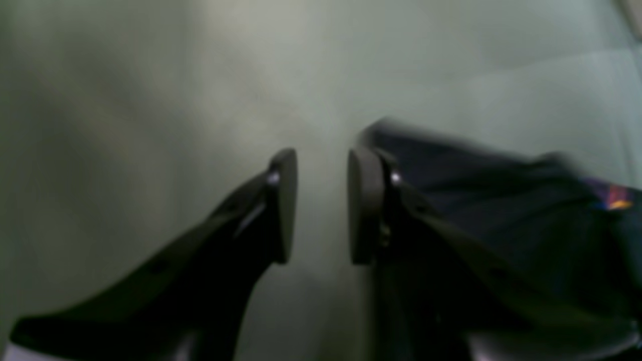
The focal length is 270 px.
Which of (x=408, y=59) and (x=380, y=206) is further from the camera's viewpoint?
(x=408, y=59)

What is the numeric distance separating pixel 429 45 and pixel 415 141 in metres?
0.10

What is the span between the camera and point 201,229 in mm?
73

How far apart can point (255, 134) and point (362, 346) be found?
0.17 m

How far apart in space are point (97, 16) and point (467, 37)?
0.32 m

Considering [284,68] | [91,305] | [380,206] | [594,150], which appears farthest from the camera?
[594,150]

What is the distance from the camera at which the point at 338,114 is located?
215 millimetres

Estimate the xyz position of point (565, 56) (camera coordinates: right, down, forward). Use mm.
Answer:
(278, -147, 312)

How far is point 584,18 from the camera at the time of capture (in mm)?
340

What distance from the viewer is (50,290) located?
146 mm

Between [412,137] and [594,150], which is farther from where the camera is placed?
[594,150]

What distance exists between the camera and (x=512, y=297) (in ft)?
0.17

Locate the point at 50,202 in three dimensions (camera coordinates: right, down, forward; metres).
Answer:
(-0.160, 0.011, 0.155)

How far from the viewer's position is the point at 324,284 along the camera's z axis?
18.7cm

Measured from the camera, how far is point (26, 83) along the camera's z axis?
164 millimetres

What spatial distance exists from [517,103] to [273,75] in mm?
243

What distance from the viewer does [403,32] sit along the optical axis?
0.823 feet

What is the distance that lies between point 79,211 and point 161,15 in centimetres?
14.5

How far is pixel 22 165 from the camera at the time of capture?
0.508 ft

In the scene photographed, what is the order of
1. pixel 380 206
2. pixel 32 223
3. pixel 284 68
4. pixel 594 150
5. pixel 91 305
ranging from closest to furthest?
pixel 91 305, pixel 380 206, pixel 32 223, pixel 284 68, pixel 594 150

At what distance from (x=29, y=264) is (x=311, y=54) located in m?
0.23

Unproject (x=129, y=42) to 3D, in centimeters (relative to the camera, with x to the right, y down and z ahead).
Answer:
(-13.6, -9.7, 18.5)

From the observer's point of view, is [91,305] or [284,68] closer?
[91,305]
